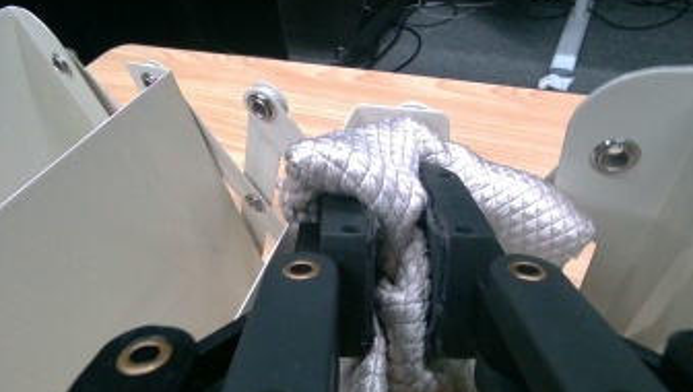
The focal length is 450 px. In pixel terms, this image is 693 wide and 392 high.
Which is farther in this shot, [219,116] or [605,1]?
[605,1]

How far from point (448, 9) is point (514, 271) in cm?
187.6

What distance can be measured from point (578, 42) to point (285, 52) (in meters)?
0.957

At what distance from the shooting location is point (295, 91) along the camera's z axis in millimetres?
402

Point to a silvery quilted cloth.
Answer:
(514,211)

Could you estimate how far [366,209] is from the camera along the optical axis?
0.287 ft

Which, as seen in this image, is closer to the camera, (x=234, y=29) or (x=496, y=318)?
(x=496, y=318)

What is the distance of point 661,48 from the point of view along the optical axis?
4.417 feet

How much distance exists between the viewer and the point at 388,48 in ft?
5.329

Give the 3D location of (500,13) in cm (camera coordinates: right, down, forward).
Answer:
(57.9, -68.9, 166.1)

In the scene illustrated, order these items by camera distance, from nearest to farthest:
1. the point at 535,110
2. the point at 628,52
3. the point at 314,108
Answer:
the point at 535,110, the point at 314,108, the point at 628,52

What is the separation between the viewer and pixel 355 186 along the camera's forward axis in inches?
3.49

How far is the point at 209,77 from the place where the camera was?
44.4cm

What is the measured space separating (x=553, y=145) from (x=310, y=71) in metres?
0.227

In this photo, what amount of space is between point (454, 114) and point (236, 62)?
23.8cm

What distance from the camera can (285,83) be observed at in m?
0.414

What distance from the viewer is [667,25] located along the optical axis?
1415mm

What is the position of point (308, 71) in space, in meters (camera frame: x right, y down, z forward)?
(-0.036, -0.118, 0.422)
